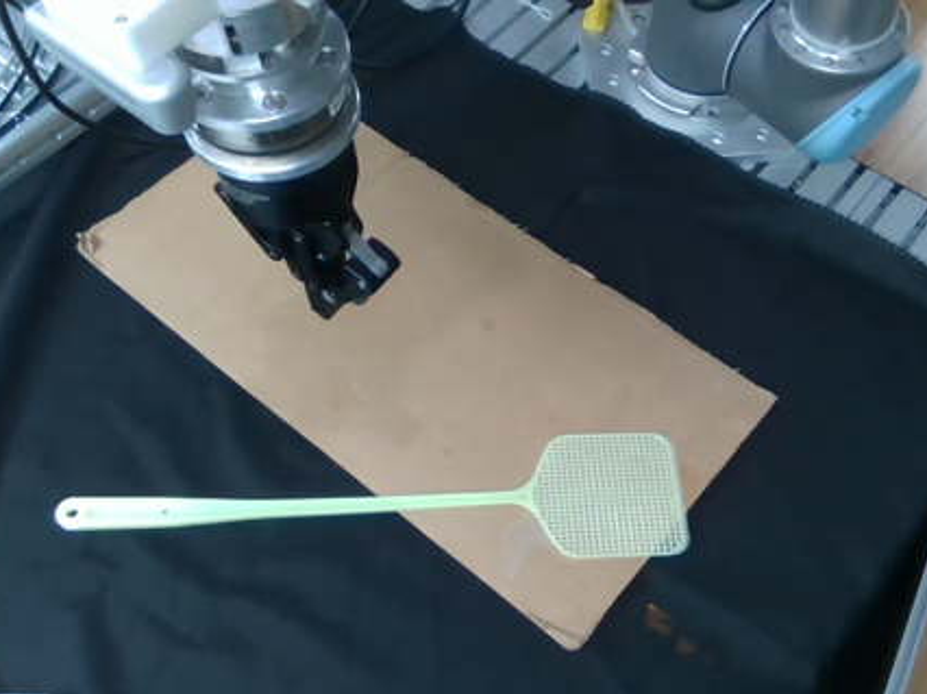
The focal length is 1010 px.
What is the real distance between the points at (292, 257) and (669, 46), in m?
0.525
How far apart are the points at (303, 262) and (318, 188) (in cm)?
8.1
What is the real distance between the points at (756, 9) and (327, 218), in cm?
53.6
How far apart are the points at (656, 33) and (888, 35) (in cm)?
24.0
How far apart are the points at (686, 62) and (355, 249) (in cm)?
53.4
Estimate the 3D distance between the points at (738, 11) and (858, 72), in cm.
13.2
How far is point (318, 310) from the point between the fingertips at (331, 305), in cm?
1.2
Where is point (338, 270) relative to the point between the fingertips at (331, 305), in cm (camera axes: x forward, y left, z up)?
-5.1, -1.2, 1.7
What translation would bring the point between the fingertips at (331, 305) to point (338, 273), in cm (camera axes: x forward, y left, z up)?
-5.2, -1.2, 1.5
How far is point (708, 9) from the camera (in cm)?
90.7
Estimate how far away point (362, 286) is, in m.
0.567
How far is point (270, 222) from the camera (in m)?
0.529
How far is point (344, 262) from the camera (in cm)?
61.8
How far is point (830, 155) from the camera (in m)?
0.891
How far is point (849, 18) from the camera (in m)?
0.786
